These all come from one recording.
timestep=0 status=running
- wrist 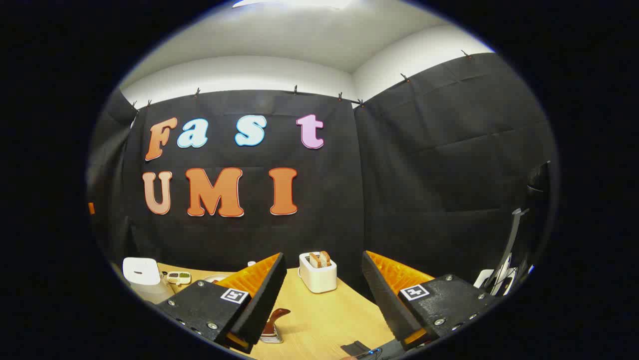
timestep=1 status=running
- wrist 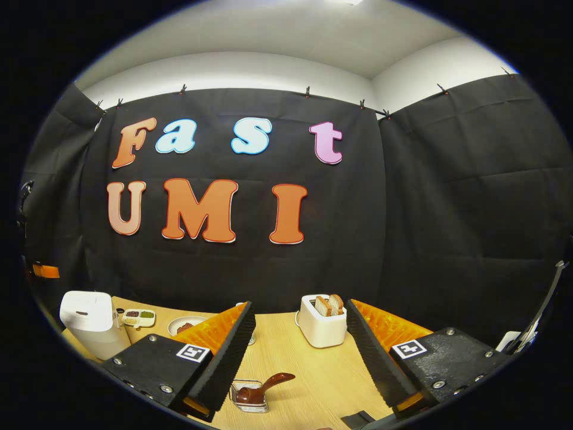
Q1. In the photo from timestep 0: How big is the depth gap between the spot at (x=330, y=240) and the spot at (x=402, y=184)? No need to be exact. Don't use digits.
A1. one hundred seventy-seven millimetres

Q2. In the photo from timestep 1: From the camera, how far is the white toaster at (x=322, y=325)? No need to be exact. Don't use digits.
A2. four hundred eighty-seven millimetres

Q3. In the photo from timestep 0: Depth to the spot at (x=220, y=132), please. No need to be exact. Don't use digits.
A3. eight hundred four millimetres

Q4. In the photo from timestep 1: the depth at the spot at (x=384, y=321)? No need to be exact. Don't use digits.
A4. ninety-four millimetres

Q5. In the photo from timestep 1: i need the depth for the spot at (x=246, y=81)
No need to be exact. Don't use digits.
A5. one thousand one hundred thirteen millimetres

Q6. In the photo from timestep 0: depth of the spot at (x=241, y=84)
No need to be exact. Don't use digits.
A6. one thousand one hundred forty millimetres

